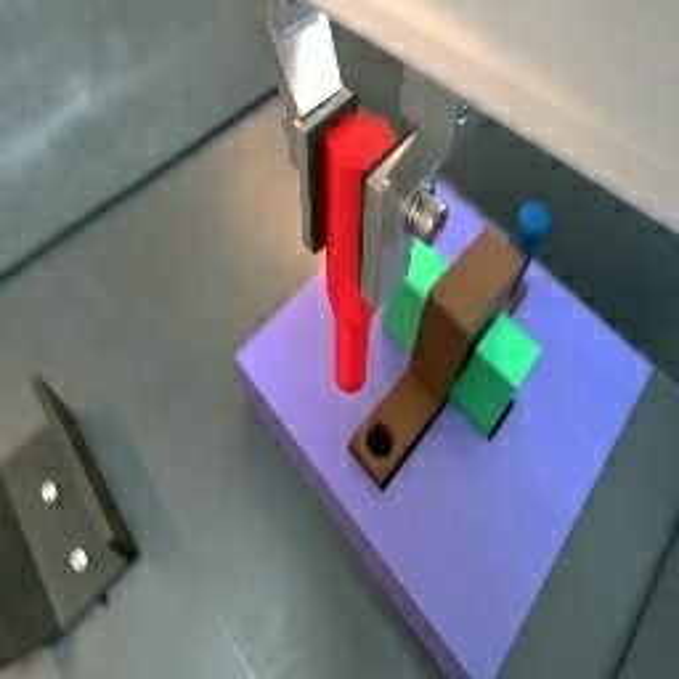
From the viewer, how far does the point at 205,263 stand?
1.380ft

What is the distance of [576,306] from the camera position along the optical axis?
0.340 meters

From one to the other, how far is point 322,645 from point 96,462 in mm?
209

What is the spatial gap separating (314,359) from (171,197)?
0.829ft

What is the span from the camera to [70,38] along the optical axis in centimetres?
42.3

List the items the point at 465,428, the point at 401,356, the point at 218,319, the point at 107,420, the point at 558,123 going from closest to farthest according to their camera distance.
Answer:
the point at 558,123, the point at 465,428, the point at 401,356, the point at 107,420, the point at 218,319

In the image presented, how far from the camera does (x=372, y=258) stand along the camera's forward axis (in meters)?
0.133

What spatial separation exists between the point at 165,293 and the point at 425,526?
29.1cm

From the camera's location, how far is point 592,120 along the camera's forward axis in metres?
0.061

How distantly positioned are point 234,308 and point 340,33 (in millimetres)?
319

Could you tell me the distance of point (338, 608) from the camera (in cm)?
29.6

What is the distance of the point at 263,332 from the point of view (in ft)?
1.065

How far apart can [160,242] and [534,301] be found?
1.189ft

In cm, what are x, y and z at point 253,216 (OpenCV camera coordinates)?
(-8.5, -10.0, 44.8)

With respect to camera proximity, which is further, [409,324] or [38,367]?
[38,367]

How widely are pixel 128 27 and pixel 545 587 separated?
22.29 inches

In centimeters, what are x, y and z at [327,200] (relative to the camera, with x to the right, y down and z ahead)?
(-0.1, -3.5, 13.9)

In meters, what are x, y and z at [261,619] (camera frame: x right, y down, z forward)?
(-0.050, 0.150, 0.293)

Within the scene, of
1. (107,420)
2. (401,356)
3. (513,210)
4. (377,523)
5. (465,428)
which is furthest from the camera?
(513,210)

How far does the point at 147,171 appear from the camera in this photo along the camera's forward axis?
1.520ft

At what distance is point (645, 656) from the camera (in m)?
0.276

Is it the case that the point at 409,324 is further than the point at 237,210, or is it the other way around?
the point at 237,210

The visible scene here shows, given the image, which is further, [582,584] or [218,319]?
[218,319]
